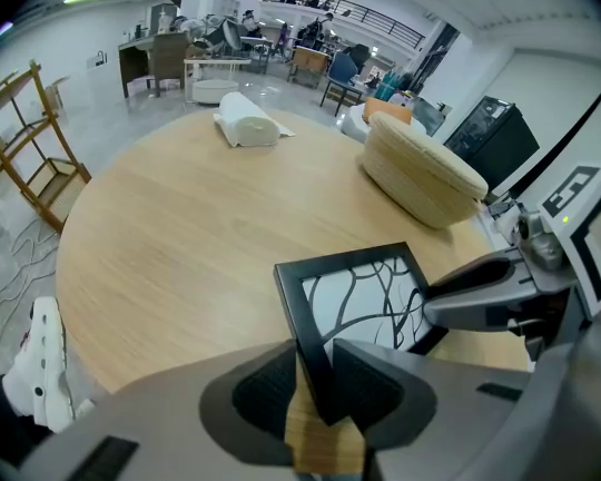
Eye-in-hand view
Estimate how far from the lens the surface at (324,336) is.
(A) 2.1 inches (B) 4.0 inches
(B) 4.0 inches
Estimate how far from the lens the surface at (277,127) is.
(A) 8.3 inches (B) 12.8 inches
(A) 8.3 inches
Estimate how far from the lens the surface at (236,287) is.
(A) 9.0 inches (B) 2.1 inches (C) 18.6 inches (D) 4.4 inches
(D) 4.4 inches
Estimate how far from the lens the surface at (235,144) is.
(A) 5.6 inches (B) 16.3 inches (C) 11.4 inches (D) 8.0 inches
(D) 8.0 inches
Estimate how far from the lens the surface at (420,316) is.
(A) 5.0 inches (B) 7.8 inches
(A) 5.0 inches
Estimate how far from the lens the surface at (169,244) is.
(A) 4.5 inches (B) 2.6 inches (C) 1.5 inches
(A) 4.5 inches
